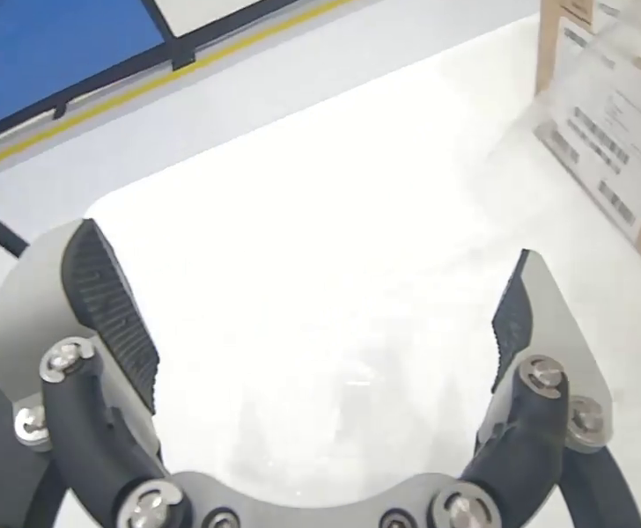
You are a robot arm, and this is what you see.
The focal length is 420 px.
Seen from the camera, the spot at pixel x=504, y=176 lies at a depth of 0.30 m.
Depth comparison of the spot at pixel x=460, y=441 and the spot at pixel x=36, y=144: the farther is the spot at pixel x=36, y=144.
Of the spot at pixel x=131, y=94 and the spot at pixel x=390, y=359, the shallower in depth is the spot at pixel x=390, y=359.
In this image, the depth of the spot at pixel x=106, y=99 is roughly 2.18 m.
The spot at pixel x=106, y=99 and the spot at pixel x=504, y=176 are 2.43 m apart.
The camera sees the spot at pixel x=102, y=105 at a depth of 2.16 m.
